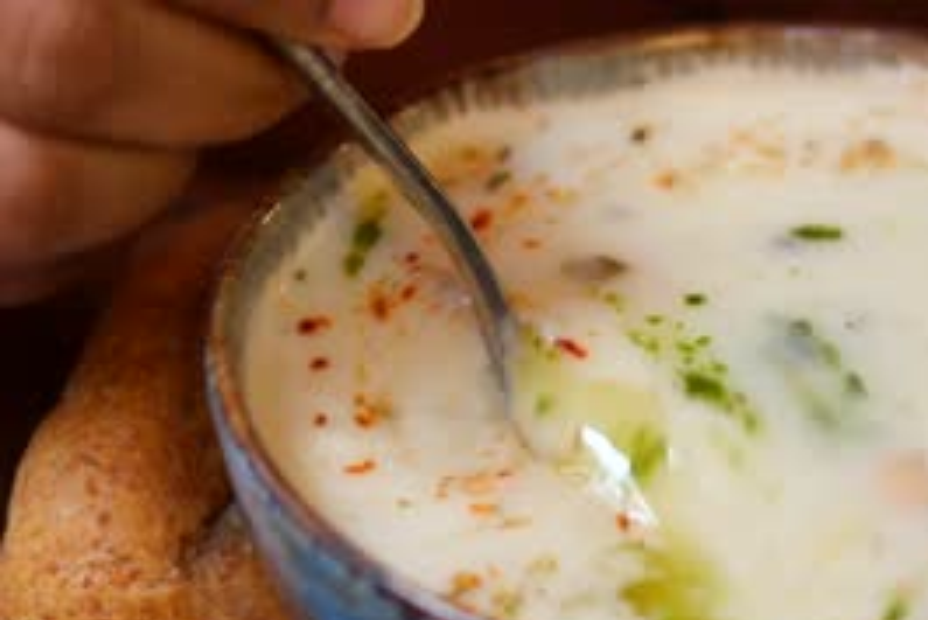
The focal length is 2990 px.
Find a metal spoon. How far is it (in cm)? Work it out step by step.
Pixel: (460, 253)
Edge pixels: (285, 40), (639, 520)
Span in pixels = √((639 - 285)² + (520 - 40)²) = 596 px
True span ≈ 7.5 cm
Depth = focal length × true span / span in pixels = 2990 × 7.5 / 596 = 37.6 cm
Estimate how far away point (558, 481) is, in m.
0.36
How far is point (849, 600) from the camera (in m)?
0.34
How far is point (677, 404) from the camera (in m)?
0.37
